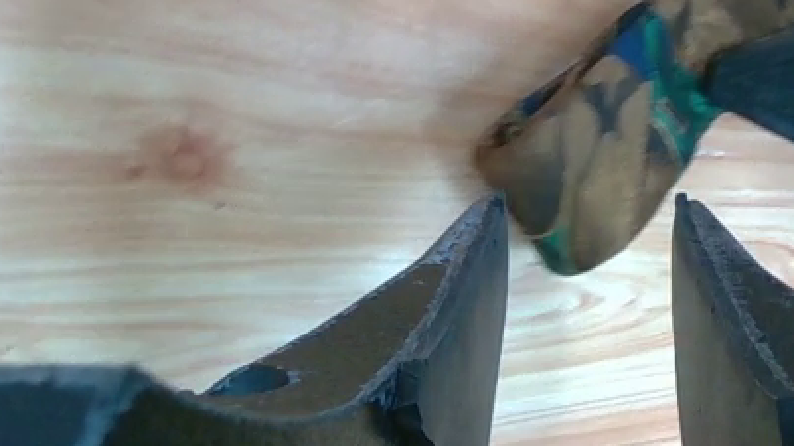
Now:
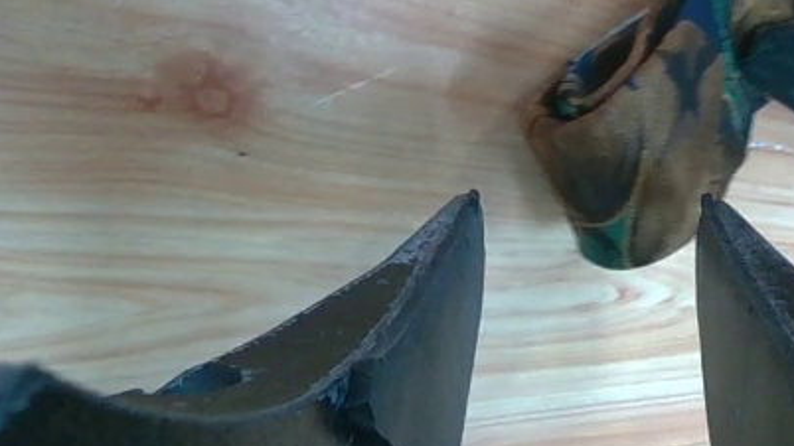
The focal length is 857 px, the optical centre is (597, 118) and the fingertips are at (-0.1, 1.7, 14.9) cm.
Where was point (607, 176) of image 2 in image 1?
[539, 193]
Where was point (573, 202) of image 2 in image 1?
[517, 217]
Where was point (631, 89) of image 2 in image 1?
[552, 118]
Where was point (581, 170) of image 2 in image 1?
[513, 189]
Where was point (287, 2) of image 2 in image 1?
[245, 75]
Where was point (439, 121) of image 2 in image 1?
[392, 162]
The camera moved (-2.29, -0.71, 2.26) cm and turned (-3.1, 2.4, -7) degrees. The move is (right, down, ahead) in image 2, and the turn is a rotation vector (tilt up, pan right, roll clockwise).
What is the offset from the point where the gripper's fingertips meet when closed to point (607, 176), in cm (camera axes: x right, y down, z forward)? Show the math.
Match in image 1: (539, 193)
Lens distortion: small
Corrected for the turn = (539, 193) rotated by (3.1, -2.4, 7) degrees = (497, 137)
Disparity in x = 497 - 607 = -110 px
Pixels from centre = 497 - 597 = -100 px
Depth = (focal length × move right - pixels from centre × move ahead) / disparity = (857 × (-2.29) - (-100) × 2.26) / (-110) = (-1962.53 - (-226)) / (-110) = -1736.53 / (-110) = 15.8 cm
Right of the camera = (x - centre x) × depth / focal length = (607 - 597) × 15.8 / 857 = 0.2 cm
Down from the camera = (y - centre y) × depth / focal length = (176 - 118) × 15.8 / 857 = 1.1 cm
From the fingertips = (right, down, depth) - fingertips = (0.2, 1.1, 15.8) - (-0.1, 1.7, 14.9) = (0.3, -0.6, 0.9) cm
Is that point where the fingertips would close? maybe
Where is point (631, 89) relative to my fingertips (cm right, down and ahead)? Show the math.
Match in image 1: (552, 118)
Lens distortion: small
Corrected for the turn = (552, 118) rotated by (3.1, -2.4, 7) degrees = (519, 64)
Disparity in x = 519 - 631 = -112 px
Pixels from centre = 519 - 597 = -78 px
Depth = (focal length × move right - pixels from centre × move ahead) / disparity = (857 × (-2.29) - (-78) × 2.26) / (-112) = (-1962.53 - (-176.28)) / (-112) = -1786.25 / (-112) = 15.9 cm
Right of the camera = (x - centre x) × depth / focal length = (631 - 597) × 15.9 / 857 = 0.6 cm
Down from the camera = (y - centre y) × depth / focal length = (89 - 118) × 15.9 / 857 = -0.5 cm
From the fingertips = (right, down, depth) - fingertips = (0.6, -0.5, 15.9) - (-0.1, 1.7, 14.9) = (0.7, -2.2, 1.0) cm
Is that point where the fingertips would close? no
